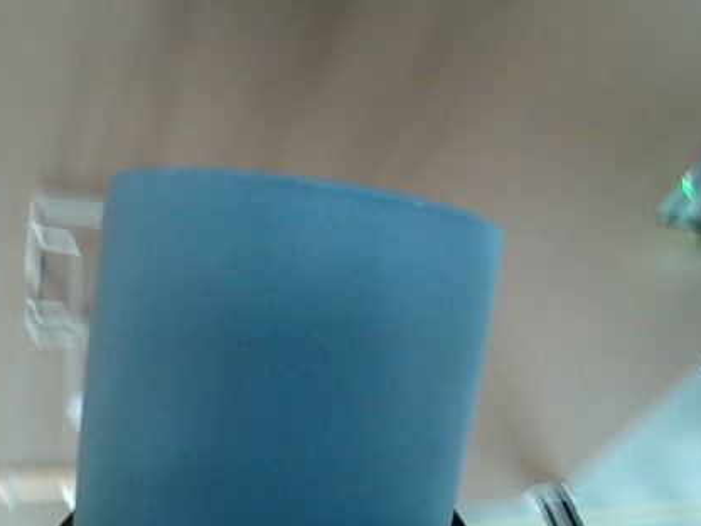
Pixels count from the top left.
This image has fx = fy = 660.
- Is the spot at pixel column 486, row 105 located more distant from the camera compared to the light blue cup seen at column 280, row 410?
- yes
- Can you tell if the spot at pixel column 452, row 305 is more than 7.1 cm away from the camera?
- yes
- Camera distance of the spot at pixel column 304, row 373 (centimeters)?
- Looks like 9.3 cm.
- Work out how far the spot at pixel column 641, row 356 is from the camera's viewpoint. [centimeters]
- That's 75.5 cm.
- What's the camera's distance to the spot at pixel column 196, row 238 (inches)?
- I'd estimate 3.6 in.
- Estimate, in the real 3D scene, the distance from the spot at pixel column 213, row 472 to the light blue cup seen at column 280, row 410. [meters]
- About 0.014 m apart.
